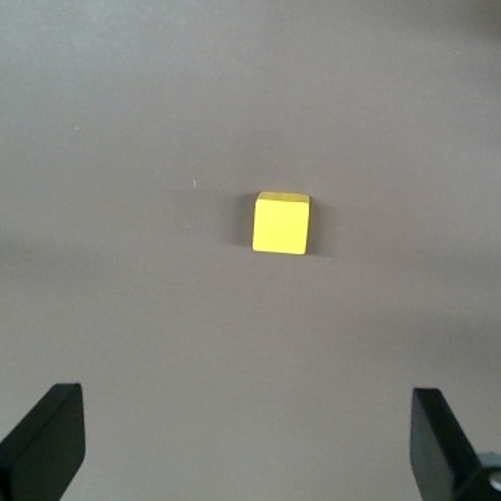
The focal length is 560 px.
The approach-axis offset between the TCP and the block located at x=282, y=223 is 353mm.
